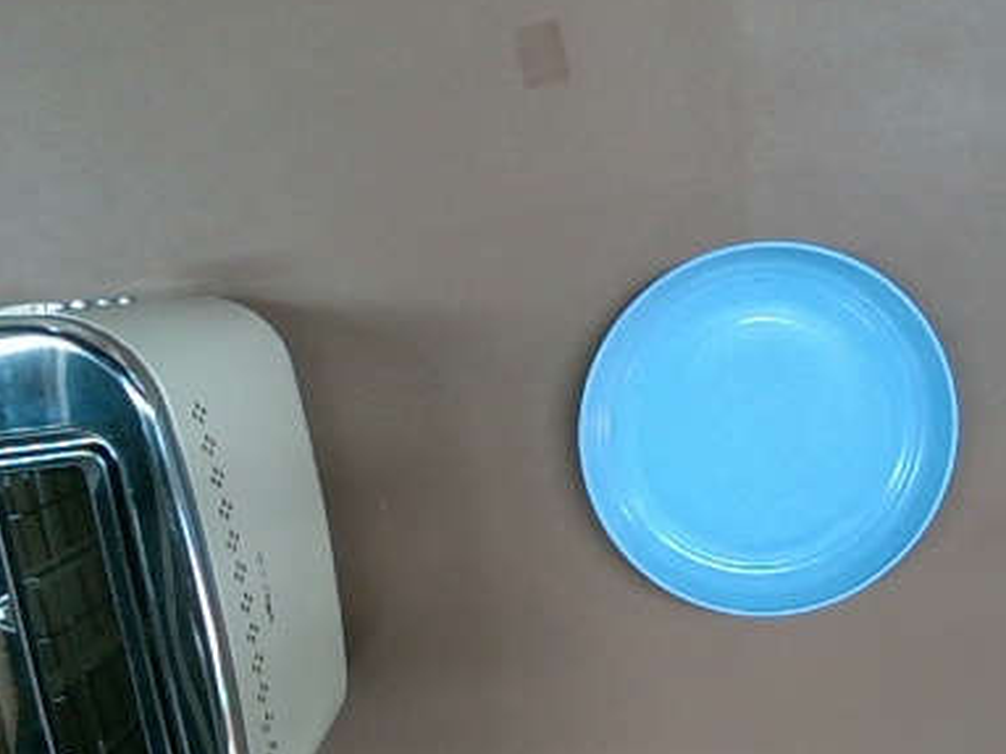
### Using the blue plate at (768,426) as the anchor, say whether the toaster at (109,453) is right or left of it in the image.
left

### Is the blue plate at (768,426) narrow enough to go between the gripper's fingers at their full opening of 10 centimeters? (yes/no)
no

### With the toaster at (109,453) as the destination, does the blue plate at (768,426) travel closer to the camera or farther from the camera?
closer

